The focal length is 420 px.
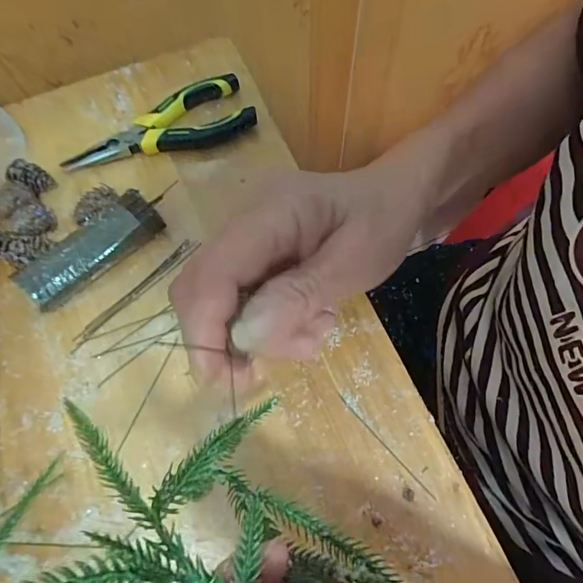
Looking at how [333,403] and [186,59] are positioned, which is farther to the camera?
[186,59]

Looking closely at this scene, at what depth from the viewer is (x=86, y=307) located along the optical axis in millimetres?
304

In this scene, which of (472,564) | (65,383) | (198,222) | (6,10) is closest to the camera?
(472,564)

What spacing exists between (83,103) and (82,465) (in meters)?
0.301

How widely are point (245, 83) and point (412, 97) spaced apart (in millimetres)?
694

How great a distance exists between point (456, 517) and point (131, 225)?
28.4 centimetres

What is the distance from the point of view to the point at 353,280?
16.8 cm

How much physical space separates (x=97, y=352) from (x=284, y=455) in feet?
0.482

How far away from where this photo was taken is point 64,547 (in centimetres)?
24.9

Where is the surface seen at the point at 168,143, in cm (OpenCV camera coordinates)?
(-10.1, -12.1, 34.4)

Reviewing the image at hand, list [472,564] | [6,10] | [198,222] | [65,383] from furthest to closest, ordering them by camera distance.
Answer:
1. [6,10]
2. [198,222]
3. [65,383]
4. [472,564]

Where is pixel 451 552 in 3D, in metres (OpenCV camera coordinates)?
(0.093, 0.151, 0.243)

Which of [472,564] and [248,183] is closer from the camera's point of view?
[472,564]

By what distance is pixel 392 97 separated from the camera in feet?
3.032

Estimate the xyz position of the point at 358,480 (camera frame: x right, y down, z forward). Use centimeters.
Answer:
(4.1, 11.7, 25.8)

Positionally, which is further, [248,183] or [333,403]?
[248,183]

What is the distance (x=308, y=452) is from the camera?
0.868 ft

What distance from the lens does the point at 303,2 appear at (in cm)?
47.3

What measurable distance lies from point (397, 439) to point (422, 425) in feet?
0.062

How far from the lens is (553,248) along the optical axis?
225 mm

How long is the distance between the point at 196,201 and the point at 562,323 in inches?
10.39

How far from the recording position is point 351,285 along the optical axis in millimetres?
169

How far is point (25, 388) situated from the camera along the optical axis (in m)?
0.285
